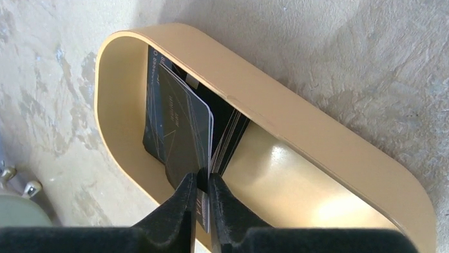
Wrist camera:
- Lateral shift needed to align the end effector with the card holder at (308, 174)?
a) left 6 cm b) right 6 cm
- b) right 6 cm
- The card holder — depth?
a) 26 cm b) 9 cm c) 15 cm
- c) 15 cm
